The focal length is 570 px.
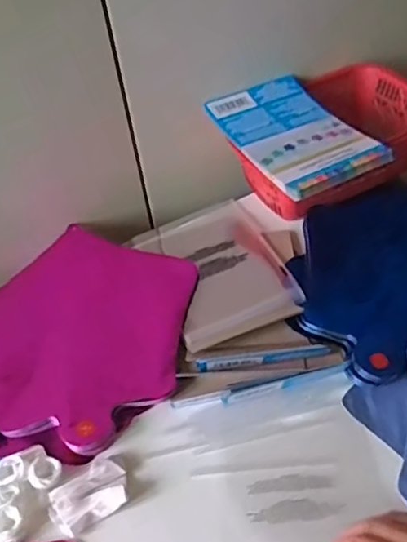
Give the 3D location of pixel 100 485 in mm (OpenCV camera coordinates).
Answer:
(-83, 173, 443)

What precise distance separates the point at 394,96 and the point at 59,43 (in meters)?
0.394

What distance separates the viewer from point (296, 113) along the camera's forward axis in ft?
2.134

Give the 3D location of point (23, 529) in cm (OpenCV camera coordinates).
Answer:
(-14.2, 20.3, 42.7)

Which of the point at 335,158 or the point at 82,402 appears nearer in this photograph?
the point at 82,402

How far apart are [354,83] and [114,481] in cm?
56.5

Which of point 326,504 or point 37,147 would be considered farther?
point 37,147

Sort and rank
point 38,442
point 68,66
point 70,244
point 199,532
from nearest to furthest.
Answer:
point 199,532
point 38,442
point 70,244
point 68,66

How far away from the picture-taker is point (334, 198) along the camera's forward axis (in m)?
0.654

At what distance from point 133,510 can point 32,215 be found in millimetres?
415

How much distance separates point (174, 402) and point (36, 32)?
1.514ft

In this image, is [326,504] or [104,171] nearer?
[326,504]

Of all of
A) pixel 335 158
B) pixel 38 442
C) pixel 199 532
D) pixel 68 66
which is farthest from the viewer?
pixel 68 66

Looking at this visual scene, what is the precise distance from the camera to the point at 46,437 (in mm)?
494

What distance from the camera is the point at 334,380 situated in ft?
1.651

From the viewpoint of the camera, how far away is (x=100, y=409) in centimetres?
48.4

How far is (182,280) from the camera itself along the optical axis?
1.927 ft

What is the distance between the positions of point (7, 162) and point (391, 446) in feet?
1.772

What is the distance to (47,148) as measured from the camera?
727 millimetres

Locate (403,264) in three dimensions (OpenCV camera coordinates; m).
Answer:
(0.201, -0.005, 0.580)

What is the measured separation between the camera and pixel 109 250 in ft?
2.098

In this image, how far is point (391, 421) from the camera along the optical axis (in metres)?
0.479

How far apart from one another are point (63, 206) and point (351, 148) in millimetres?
353
